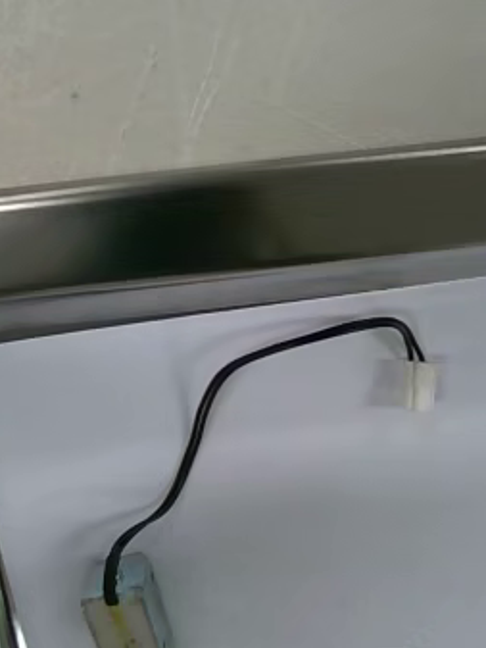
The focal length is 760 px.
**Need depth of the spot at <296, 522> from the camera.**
13.3 centimeters

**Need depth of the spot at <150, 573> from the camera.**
13.1 centimeters

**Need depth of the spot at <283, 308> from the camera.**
12.0 centimeters

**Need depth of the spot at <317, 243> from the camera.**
8.8 centimeters

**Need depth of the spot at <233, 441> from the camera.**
12.6 centimeters

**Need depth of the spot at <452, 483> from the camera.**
13.5 centimeters

